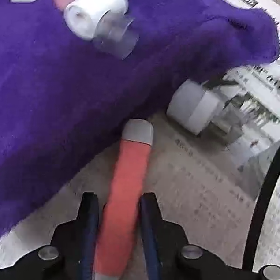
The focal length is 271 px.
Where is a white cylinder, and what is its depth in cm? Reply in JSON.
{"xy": [94, 9], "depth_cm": 15.3}
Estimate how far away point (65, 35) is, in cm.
17.6
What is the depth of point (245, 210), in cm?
12.6
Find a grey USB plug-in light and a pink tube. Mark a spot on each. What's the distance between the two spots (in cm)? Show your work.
Grey USB plug-in light: at (195, 106), depth: about 13.2 cm
Pink tube: at (124, 200), depth: about 11.8 cm
Offset across the image: about 5.6 cm
Depth offset = 13.2 - 11.8 = 1.4 cm
Straight-line distance = sqrt(offset across the image^2 + depth offset^2) = sqrt(5.6^2 + 1.4^2) = 5.8 cm
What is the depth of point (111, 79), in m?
0.157
